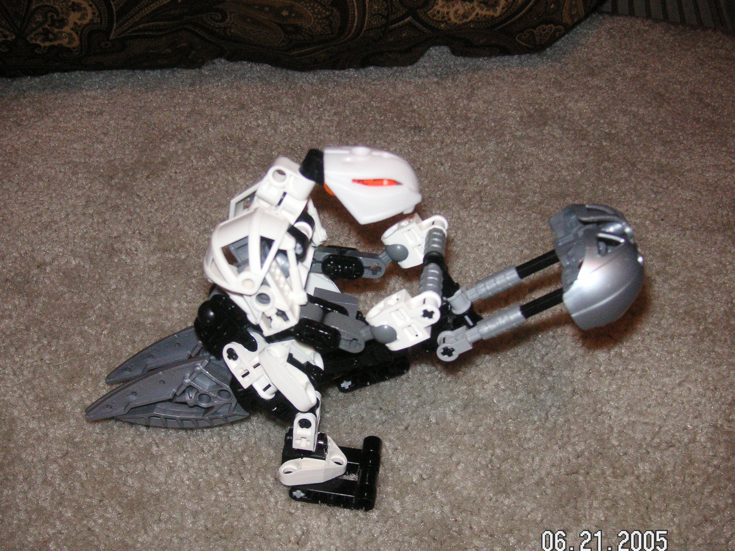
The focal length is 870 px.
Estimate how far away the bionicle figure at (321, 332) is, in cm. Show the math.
Edge pixels: (87, 416), (642, 259)
Actual span ≈ 21.3 cm
Span in the image = √((642 − 87)² + (416 − 259)²) = 577 px
Depth = focal length × actual span ÷ span in the image = 870 × 21.3 ÷ 577 = 32.1 cm
